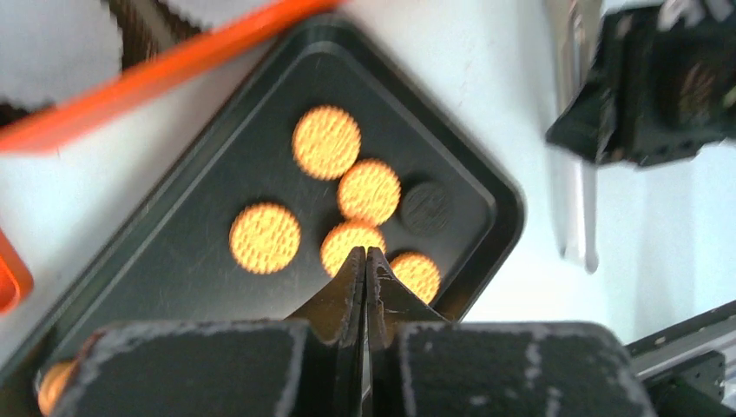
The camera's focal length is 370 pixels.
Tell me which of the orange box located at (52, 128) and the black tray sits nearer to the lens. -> the orange box
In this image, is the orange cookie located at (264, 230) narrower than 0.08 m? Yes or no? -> yes
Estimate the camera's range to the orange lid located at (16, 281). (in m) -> 0.216 m
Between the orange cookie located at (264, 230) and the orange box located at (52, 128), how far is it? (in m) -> 0.126 m
